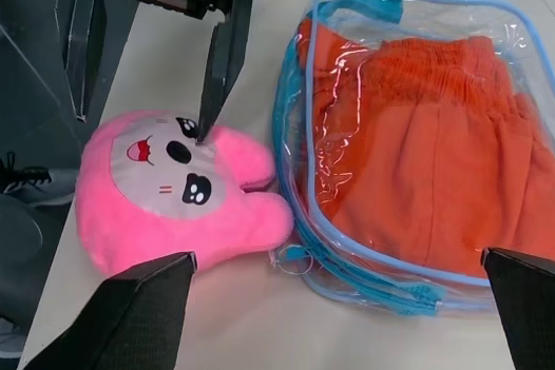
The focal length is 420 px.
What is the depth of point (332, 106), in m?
0.254
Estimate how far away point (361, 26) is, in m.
0.327
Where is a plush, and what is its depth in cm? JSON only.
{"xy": [157, 193], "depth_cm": 17.8}
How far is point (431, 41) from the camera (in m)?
0.292
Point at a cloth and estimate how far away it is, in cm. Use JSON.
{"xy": [439, 170], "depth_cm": 23.2}
